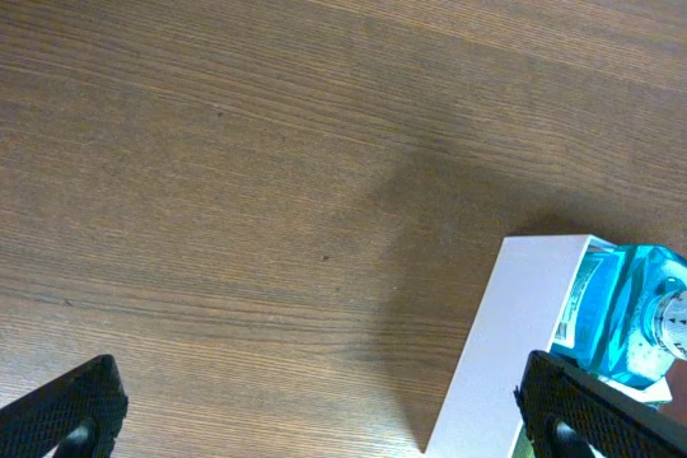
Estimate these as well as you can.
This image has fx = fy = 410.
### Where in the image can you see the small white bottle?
small white bottle not visible

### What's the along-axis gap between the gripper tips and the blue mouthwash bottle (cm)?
10.1

